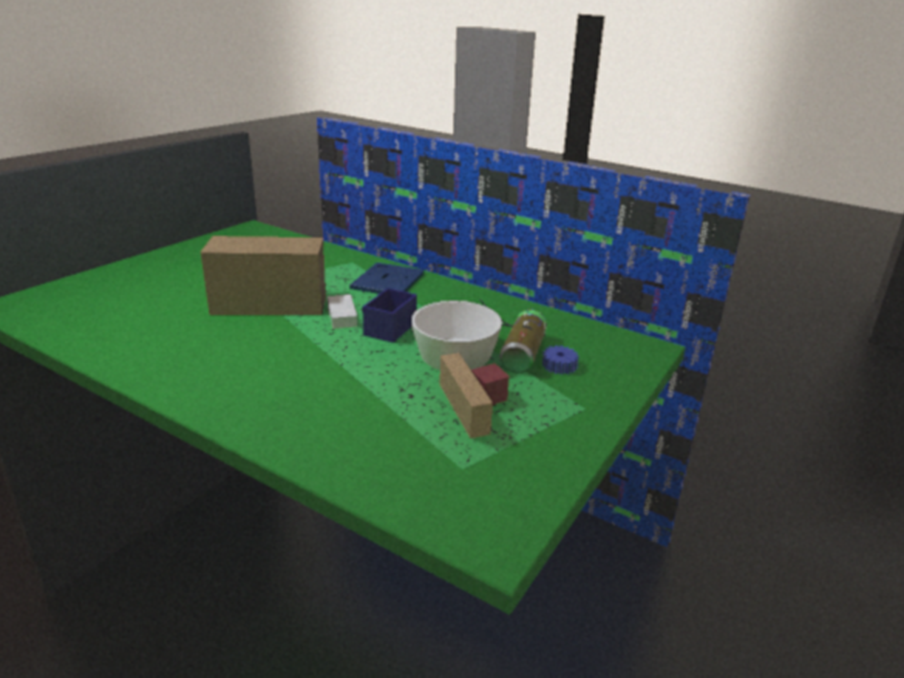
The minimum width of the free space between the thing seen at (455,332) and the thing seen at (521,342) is 14 millimetres.
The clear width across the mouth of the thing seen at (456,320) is 137 millimetres.
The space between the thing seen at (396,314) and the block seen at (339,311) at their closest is 27 millimetres.
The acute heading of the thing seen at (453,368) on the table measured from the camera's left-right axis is 72 degrees.
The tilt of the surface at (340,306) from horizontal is 0 degrees.
